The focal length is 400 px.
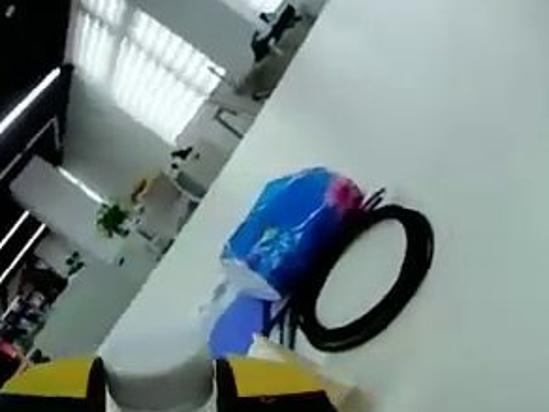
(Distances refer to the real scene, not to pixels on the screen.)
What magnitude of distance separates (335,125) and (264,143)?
0.398 metres

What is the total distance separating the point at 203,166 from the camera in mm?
3543

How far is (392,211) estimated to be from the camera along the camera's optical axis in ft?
1.051

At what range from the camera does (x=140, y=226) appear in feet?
10.017

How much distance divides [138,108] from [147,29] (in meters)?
1.365

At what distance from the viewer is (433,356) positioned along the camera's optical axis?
0.665ft

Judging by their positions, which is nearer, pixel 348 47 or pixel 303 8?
pixel 348 47

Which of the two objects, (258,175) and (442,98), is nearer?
(442,98)

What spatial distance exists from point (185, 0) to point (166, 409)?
3.303m

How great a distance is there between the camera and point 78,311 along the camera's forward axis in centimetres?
141.5

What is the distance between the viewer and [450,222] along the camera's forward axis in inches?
10.39

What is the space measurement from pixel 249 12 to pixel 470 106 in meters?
2.759

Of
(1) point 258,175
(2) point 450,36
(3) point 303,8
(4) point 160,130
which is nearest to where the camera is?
(2) point 450,36

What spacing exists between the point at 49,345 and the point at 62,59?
4.179 m

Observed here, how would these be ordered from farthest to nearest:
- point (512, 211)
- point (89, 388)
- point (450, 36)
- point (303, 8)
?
point (303, 8) → point (450, 36) → point (512, 211) → point (89, 388)

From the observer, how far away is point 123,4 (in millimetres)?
3214

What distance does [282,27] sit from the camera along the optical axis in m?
2.327

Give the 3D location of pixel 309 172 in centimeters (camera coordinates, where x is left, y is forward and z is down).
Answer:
(-3.5, 40.1, -3.3)

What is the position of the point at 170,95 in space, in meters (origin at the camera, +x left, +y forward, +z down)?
(1.101, 4.066, -1.197)

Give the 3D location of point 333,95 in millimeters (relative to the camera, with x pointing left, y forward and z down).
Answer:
(-118, 732, -205)

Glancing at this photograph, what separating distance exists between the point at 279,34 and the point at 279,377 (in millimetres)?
2521

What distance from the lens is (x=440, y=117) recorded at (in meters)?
0.354

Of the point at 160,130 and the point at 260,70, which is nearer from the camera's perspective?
the point at 260,70
